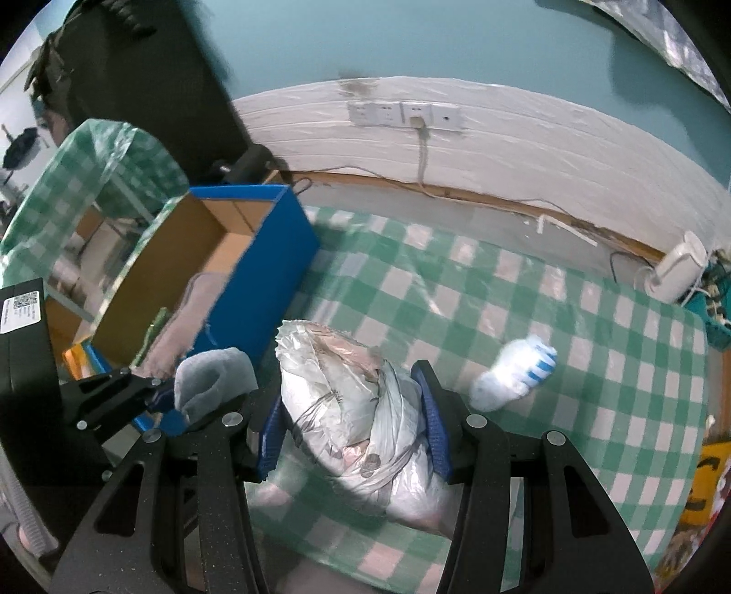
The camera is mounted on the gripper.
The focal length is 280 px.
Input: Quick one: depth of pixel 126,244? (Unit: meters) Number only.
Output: 1.296
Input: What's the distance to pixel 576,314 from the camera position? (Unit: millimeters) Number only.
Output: 255
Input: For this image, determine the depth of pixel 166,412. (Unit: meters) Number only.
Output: 0.139
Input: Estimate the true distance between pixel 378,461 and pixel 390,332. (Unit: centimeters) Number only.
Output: 22.5
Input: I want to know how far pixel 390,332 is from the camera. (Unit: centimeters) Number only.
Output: 30.1
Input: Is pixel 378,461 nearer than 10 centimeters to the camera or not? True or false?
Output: true
